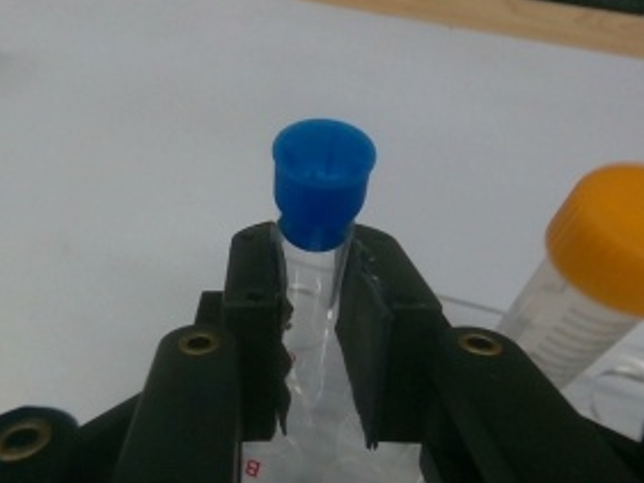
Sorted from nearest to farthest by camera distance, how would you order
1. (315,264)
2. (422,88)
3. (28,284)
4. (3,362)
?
(315,264) → (3,362) → (28,284) → (422,88)

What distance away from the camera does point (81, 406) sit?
166mm

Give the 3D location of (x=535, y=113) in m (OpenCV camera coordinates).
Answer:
(0.113, -0.069, 0.282)

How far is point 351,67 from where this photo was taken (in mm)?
300

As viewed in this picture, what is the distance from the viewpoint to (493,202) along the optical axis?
0.788 ft

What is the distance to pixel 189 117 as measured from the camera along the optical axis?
10.41 inches

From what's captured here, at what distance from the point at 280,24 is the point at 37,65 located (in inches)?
6.18

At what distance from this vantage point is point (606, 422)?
0.180 m

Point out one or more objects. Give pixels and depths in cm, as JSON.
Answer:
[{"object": "blue-capped tube", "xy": [324, 250], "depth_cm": 8.2}, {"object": "orange-capped tube", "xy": [631, 264], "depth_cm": 7.1}]

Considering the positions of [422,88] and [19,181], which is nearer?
[19,181]

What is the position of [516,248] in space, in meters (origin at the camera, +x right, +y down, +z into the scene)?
(0.082, 0.003, 0.224)

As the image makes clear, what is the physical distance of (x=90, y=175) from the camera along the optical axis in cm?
23.4

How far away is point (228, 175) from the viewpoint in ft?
0.787

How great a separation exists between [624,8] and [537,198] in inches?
68.50

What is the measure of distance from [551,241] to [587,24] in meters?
0.375

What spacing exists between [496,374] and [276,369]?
1.24 inches

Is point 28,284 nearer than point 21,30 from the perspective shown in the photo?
Yes

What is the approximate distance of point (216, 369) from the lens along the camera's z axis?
0.211 feet
